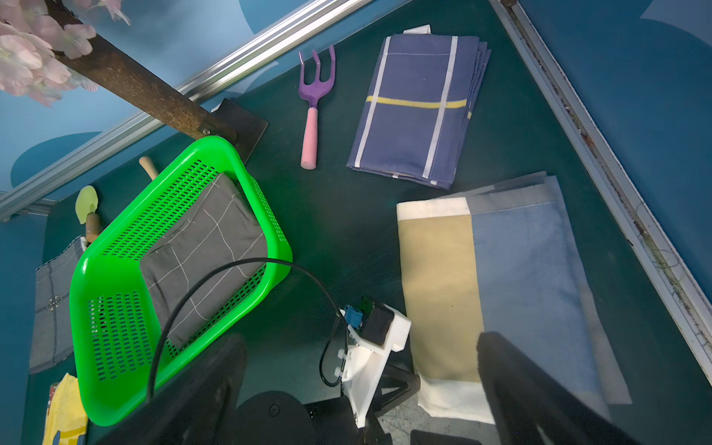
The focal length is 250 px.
Which do the jaws come closer to, the folded grey grid pillowcase or the navy striped cloth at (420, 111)? -> Between the folded grey grid pillowcase and the navy striped cloth, the closer to the fingers is the navy striped cloth.
